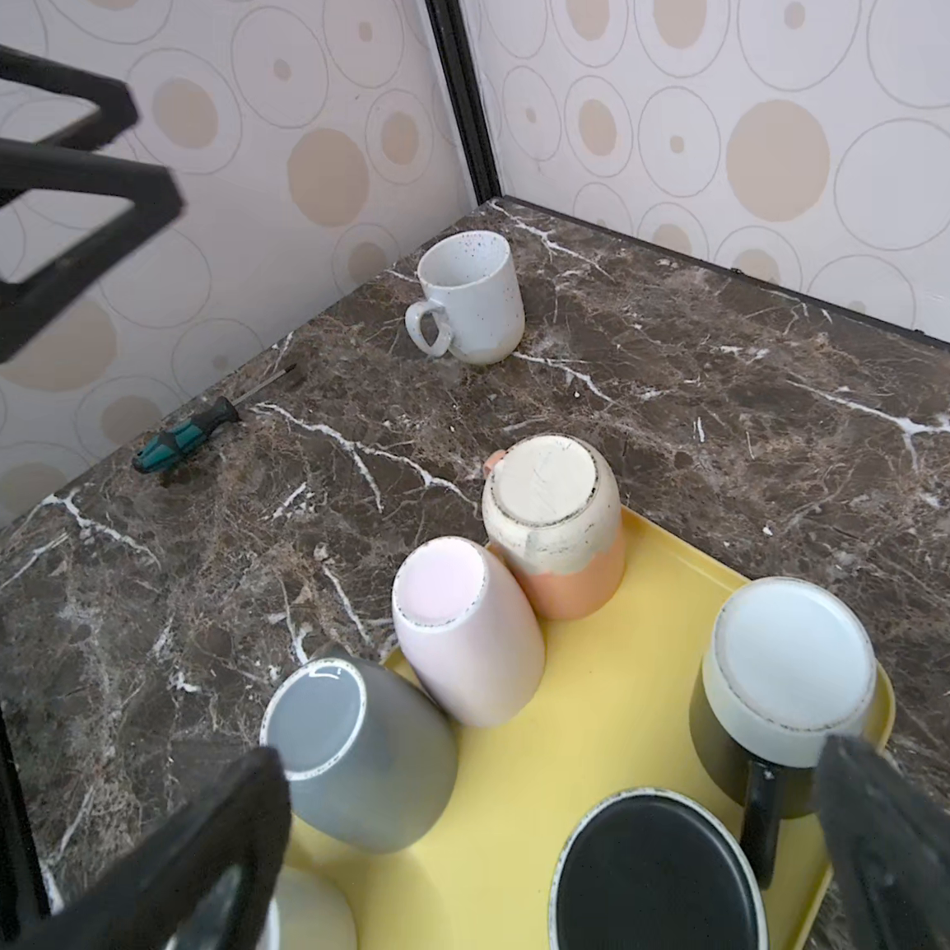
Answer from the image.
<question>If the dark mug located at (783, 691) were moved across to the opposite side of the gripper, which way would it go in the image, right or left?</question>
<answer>left</answer>
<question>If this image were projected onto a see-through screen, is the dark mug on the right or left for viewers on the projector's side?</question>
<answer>right</answer>
